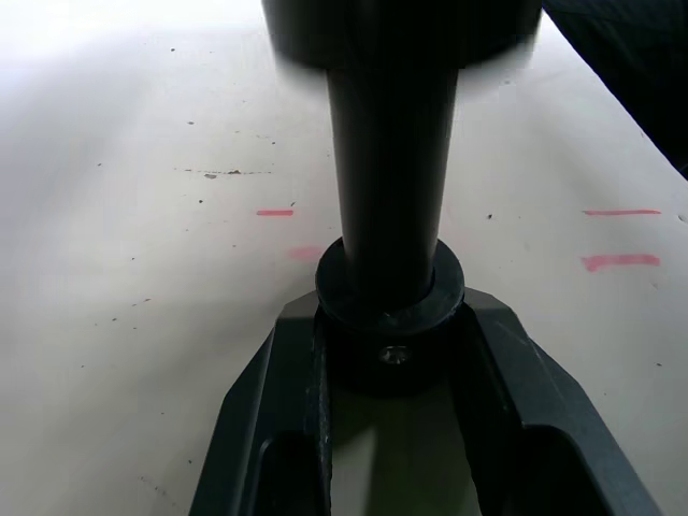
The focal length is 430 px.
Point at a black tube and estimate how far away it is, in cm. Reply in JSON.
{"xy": [395, 203], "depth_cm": 6.0}
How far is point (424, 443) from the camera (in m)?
0.08
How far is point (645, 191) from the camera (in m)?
0.14
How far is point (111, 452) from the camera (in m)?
0.08
